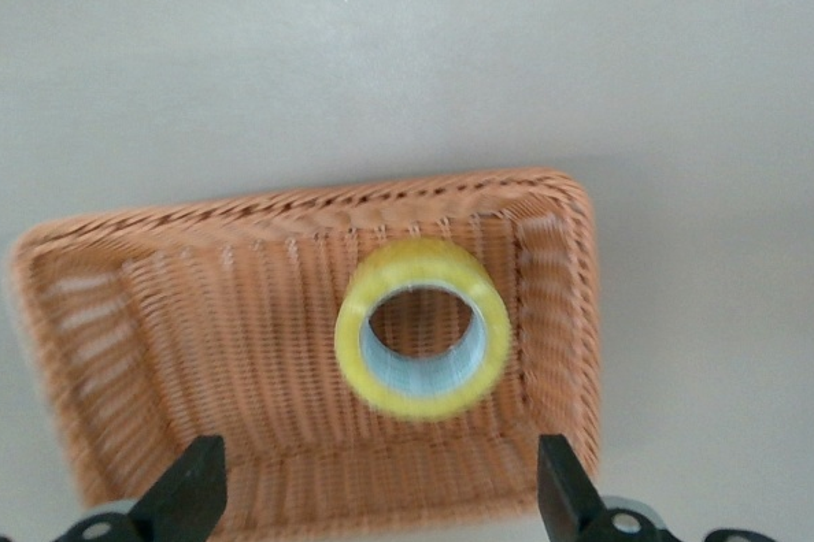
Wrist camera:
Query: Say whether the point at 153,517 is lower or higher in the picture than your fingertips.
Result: lower
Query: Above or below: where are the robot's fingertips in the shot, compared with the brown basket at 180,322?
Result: below
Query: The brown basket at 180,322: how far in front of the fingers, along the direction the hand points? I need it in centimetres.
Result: 21.1 cm
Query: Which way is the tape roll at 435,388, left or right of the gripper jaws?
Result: right
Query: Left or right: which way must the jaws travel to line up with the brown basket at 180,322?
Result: left
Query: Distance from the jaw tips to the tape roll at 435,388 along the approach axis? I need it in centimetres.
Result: 17.9 cm
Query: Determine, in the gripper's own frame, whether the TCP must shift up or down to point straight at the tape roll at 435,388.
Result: down
